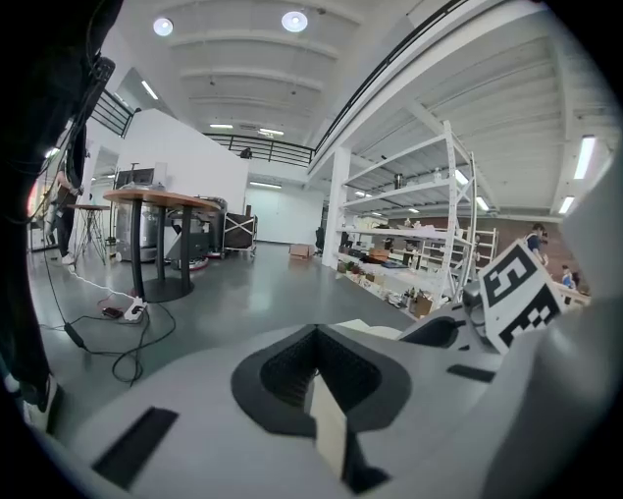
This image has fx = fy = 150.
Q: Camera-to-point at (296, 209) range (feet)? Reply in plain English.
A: About 18.9 feet from the camera.
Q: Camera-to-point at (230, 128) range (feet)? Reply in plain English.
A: About 18.0 feet from the camera.
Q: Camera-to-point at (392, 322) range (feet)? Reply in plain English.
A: About 3.2 feet from the camera.
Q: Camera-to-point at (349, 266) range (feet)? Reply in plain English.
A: About 8.7 feet from the camera.
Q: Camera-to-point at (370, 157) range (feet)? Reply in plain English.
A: About 10.3 feet from the camera.
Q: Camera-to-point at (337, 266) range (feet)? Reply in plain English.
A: About 9.1 feet from the camera.
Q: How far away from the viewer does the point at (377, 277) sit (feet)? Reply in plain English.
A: Maybe 8.3 feet.
